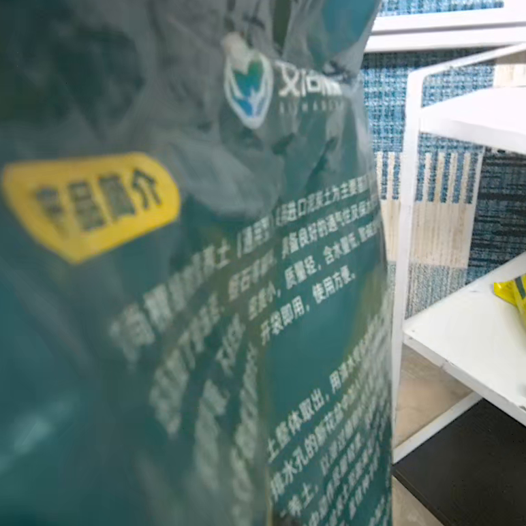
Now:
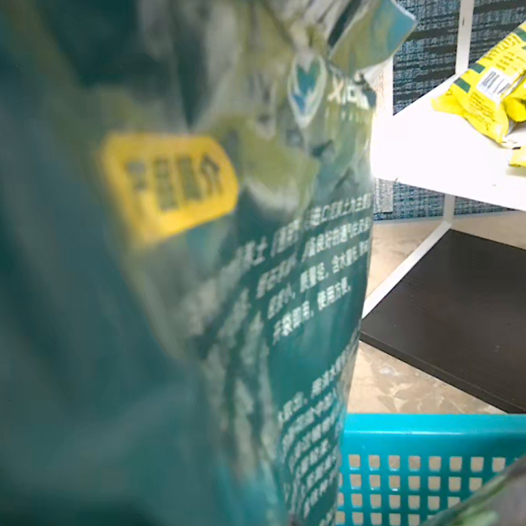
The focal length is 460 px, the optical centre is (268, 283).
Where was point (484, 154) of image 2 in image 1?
[523, 366]
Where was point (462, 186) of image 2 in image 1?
[496, 397]
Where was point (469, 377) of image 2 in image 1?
out of view
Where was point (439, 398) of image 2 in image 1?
out of view
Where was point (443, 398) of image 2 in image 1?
out of view
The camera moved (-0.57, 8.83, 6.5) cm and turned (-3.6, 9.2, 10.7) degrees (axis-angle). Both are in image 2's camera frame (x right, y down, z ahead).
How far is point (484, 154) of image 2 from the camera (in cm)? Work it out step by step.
In image 1: (523, 366)
Lens distortion: small, but non-square pixels can throw off triangulation
Estimated depth ≈ 32.1 cm
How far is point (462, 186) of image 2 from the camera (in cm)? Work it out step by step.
In image 1: (496, 397)
Lens distortion: small, but non-square pixels can throw off triangulation
Estimated depth ≈ 30.2 cm
